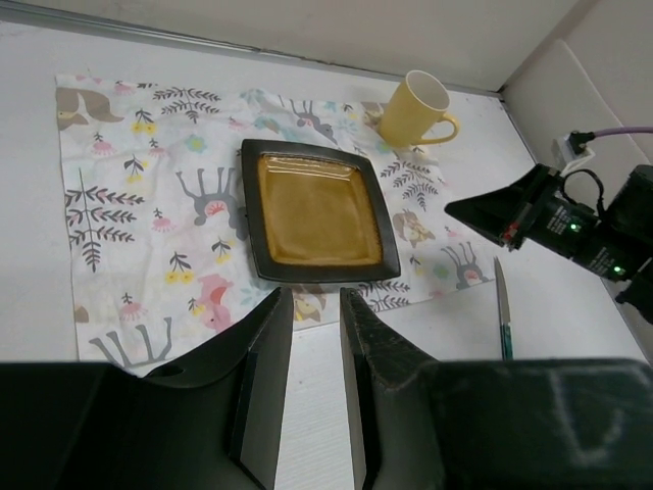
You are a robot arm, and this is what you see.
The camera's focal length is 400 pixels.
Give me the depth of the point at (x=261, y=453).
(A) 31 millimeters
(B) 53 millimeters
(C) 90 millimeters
C

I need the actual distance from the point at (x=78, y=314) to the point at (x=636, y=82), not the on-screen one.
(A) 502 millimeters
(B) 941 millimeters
B

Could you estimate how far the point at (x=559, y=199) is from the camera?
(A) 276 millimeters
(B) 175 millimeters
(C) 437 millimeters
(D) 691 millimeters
C

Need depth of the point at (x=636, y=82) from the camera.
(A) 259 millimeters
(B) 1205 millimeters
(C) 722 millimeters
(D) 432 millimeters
C

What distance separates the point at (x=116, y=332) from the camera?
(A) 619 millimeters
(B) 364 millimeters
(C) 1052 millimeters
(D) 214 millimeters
B

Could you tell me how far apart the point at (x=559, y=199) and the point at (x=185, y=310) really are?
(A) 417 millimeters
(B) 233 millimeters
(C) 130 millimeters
A

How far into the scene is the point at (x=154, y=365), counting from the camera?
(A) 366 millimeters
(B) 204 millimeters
A

